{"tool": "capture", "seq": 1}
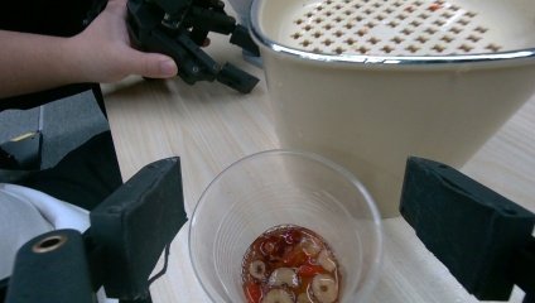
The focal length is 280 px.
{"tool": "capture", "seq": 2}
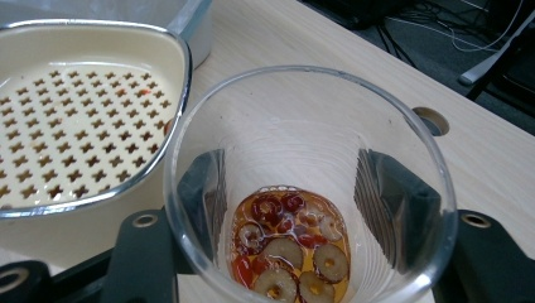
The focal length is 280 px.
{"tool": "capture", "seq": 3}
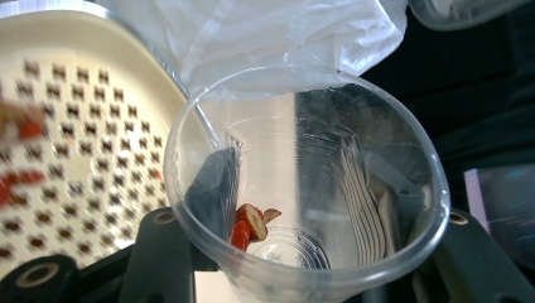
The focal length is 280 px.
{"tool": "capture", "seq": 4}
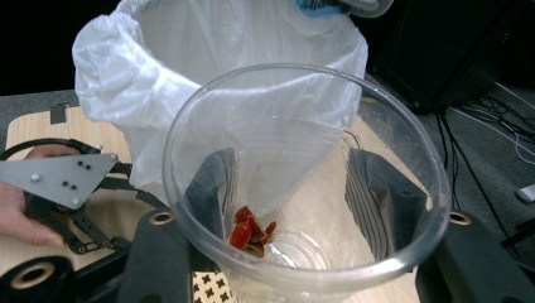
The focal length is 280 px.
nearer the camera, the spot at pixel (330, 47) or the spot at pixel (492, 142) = spot at pixel (330, 47)
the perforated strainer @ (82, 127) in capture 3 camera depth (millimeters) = 150
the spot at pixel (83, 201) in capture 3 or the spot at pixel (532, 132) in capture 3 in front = spot at pixel (83, 201) in capture 3
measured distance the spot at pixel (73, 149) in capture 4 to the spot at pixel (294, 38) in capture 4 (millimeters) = 258
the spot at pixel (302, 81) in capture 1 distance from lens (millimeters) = 118
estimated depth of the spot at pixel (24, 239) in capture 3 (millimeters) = 124
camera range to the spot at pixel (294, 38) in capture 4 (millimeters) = 314
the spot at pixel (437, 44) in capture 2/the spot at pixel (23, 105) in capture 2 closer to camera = spot at pixel (23, 105) in capture 2
